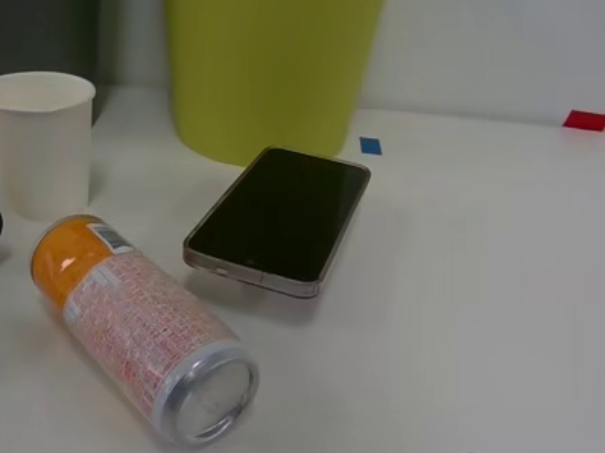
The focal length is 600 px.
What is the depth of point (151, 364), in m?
0.245
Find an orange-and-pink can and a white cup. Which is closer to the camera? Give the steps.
Orange-and-pink can: at (160, 345), depth ≈ 24.8 cm
White cup: at (41, 137), depth ≈ 36.2 cm
Compare the depths: 24.8 < 36.2
Closer: orange-and-pink can
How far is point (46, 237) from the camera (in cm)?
30.7
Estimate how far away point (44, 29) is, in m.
0.455
